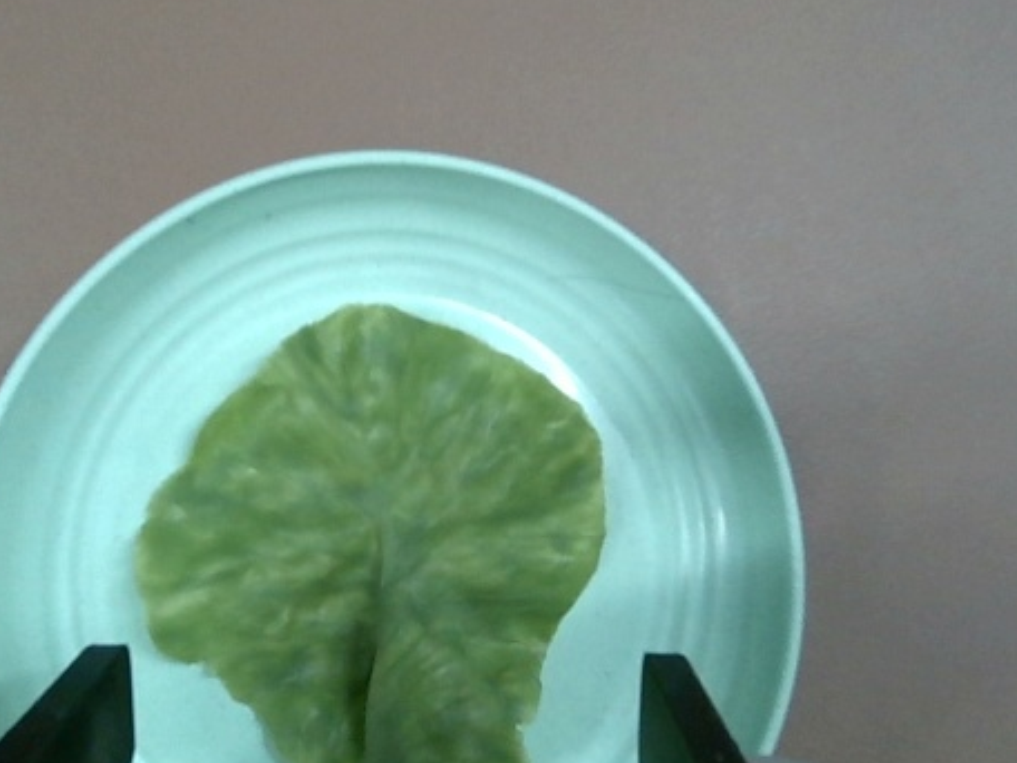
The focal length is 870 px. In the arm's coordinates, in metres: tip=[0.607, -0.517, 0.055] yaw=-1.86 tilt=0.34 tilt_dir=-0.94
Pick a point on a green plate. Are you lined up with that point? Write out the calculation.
Green plate: at (476, 246)
Where the gripper would land: (361, 659)
Error right in the picture ≈ 0.031 m
Error up in the picture ≈ 0.103 m
Picture right, in the arm's axes = (cos(yaw), sin(yaw)) = (cos(-1.86), sin(-1.86)) = (-0.285, -0.958)
Picture up, in the arm's axes = (-sin(yaw), cos(yaw)) = (0.958, -0.285)
Move = error right × picture right + error up × picture up = 0.031 × (-0.285, -0.958) + 0.103 × (0.958, -0.285) = (0.090, -0.059) m
Target = tip + move = (0.607, -0.517) + (0.090, -0.059) = (0.697, -0.576) m
Length of the move = √(0.090² + (-0.059)²) = 0.108 m
Lined up (within 0.02 m)? 0.108 ≥ 0.02, so no
